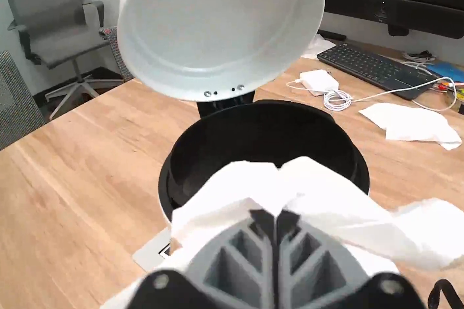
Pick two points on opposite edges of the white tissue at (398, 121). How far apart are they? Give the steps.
Physical size: about 19.5 cm
Endpoints: (365, 116), (456, 132)
Size in pixels = sqrt((456 - 365)^2 + (132 - 116)^2) = 92 px
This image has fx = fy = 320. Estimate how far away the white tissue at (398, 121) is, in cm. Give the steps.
Depth = focal length * physical size / size in pixels = 320 * 19.5 / 92 = 67.8 cm
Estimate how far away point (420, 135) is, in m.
0.66
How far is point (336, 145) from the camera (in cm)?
27.8
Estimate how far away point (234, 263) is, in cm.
9.2
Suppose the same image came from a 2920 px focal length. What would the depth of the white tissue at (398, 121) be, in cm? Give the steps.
Depth = focal length * physical size / size in pixels = 2920 * 19.5 / 92 = 618.9 cm
